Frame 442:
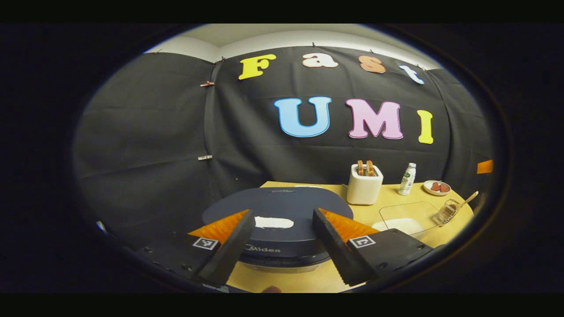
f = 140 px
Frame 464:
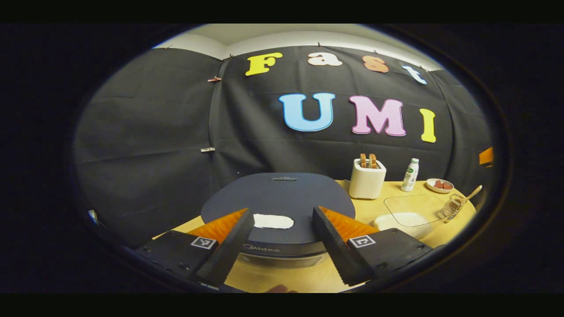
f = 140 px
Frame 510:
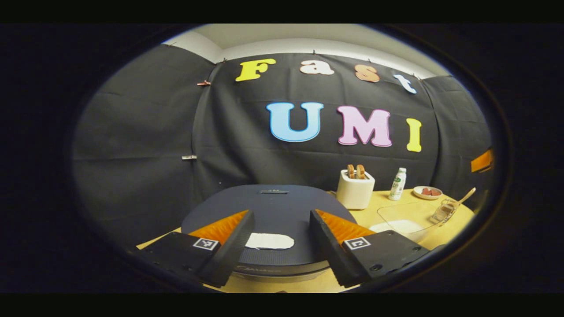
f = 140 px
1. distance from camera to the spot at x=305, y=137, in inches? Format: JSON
{"value_in": 32.3}
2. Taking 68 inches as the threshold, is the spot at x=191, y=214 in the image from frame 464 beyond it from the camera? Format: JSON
{"value": false}
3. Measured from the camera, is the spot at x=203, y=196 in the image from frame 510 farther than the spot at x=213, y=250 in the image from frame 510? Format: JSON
{"value": true}
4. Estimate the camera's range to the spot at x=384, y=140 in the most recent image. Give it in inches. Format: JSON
{"value_in": 27.4}
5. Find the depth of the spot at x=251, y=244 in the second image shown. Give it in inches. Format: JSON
{"value_in": 5.7}
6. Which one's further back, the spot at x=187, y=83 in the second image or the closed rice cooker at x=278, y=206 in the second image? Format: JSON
{"value": "spot at x=187, y=83 in the second image"}
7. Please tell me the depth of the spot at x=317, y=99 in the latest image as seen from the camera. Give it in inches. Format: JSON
{"value_in": 30.5}
